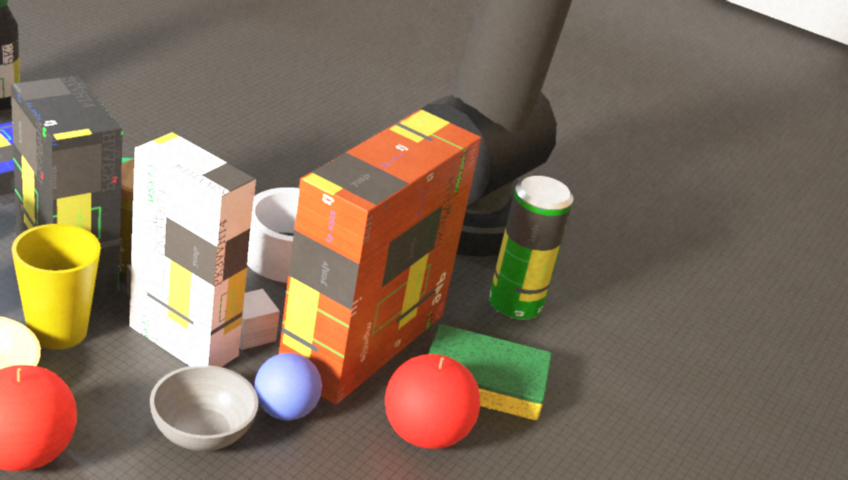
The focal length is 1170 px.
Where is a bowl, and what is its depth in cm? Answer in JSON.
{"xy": [203, 407], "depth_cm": 94.0}
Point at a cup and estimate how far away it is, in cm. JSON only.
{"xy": [56, 291], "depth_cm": 93.1}
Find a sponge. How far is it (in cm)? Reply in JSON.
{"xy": [498, 369], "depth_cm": 100.8}
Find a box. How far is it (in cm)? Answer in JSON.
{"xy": [189, 250], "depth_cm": 92.4}
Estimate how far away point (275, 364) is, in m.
0.93
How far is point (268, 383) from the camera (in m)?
0.92
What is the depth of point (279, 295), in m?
1.08
